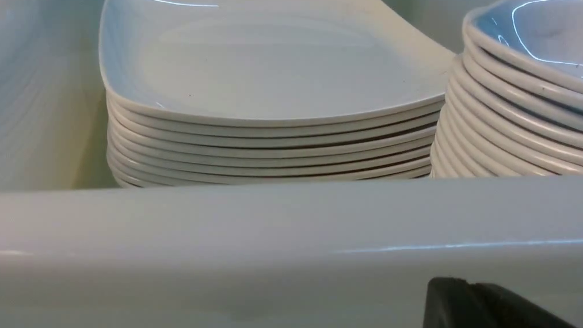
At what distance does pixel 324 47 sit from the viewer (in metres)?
0.403

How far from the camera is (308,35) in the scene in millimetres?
418

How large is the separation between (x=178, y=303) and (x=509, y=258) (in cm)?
7.8

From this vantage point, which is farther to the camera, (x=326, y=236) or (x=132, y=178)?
(x=132, y=178)

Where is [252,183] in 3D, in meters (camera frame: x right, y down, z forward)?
(-0.023, 0.011, 0.299)

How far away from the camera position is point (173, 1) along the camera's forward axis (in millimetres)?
441

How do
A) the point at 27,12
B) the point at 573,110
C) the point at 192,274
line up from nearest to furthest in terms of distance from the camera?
the point at 192,274
the point at 573,110
the point at 27,12

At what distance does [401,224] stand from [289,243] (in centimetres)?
2.8

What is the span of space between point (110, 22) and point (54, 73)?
0.066m

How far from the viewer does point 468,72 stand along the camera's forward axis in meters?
0.228

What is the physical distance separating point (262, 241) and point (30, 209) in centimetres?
6.0

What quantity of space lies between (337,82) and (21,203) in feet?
0.839

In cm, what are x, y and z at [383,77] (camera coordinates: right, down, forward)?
(6.3, -6.0, 36.2)

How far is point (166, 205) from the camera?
131 millimetres

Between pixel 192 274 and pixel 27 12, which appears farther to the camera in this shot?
pixel 27 12

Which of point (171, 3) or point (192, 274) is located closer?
point (192, 274)

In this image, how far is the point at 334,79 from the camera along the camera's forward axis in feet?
1.181

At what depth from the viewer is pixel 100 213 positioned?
128 millimetres

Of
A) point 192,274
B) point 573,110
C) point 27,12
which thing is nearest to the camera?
point 192,274

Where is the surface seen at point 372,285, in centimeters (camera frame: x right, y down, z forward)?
(1.9, 2.9, 12.2)

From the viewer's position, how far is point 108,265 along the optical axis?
0.118m

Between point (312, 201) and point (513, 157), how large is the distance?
0.113 meters

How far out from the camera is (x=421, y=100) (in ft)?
0.997
